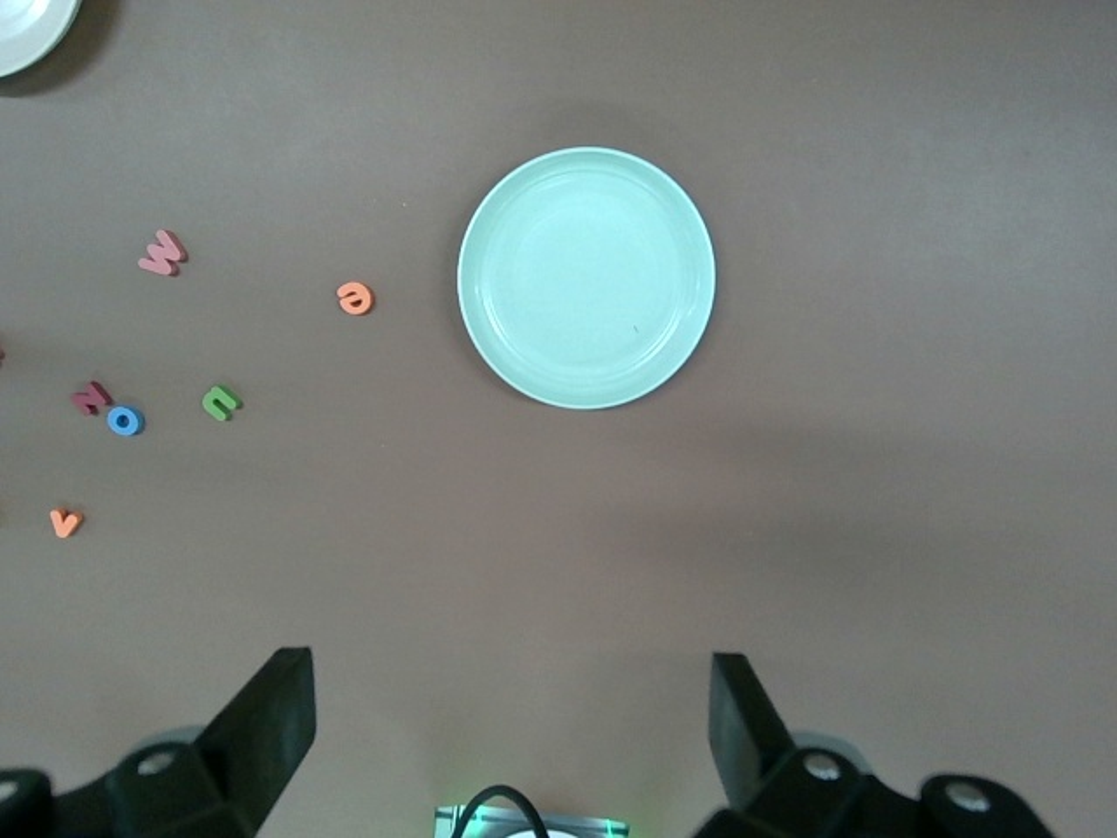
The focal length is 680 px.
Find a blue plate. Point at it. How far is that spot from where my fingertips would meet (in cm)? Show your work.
Where the fingertips would meet: pixel (518, 667), depth: about 16.4 cm
Blue plate: pixel (587, 252), depth: about 53.2 cm
Forward = object depth - fingertip depth = 53.2 - 16.4 = 36.8 cm
Right of the fingertips: about 3.0 cm
Down from the fingertips: about -19.3 cm
Distance = sqrt(forward^2 + right^2 + down^2) = sqrt(36.8^2 + 3.0^2 + (-19.3)^2) = 41.7 cm
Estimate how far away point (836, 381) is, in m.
0.57
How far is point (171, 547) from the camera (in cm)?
59.9
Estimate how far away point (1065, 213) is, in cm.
53.5
